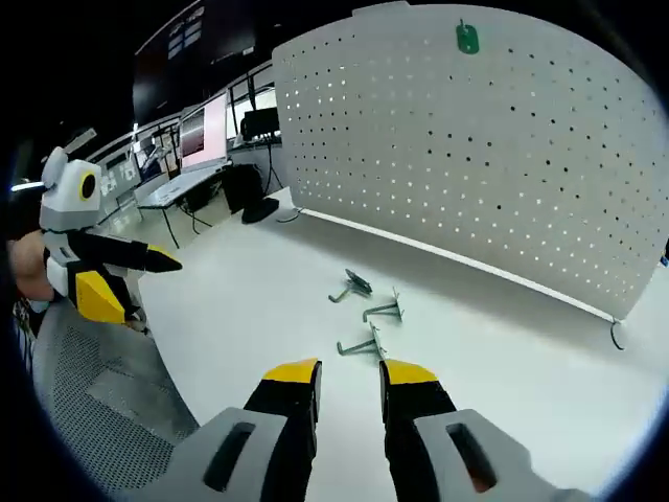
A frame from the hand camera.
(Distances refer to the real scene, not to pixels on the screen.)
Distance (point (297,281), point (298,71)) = 35.3 cm
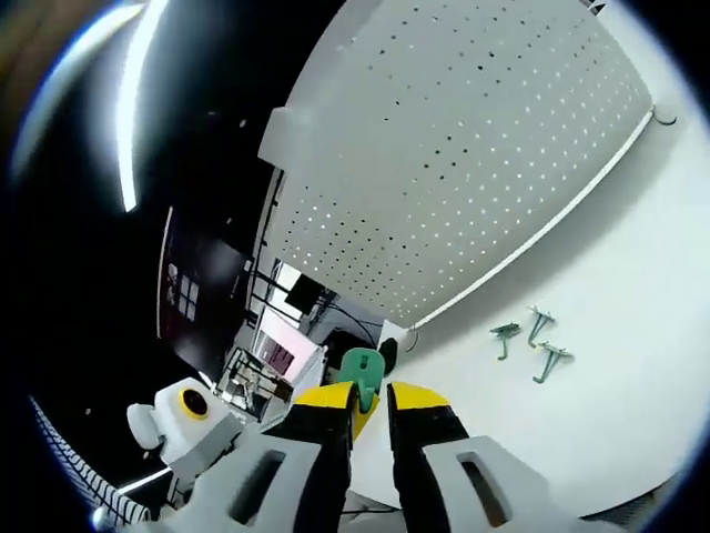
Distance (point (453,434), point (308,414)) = 5.0 cm
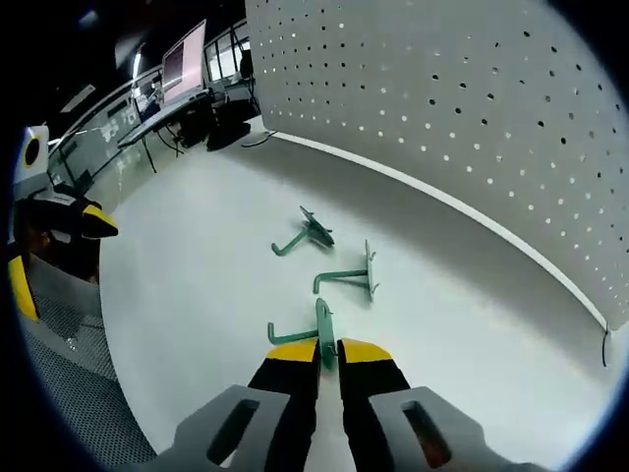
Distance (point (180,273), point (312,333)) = 13.6 cm
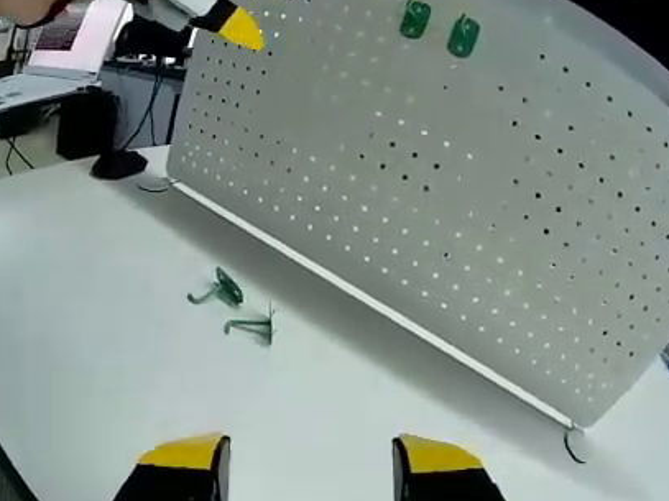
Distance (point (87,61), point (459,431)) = 85.9 cm
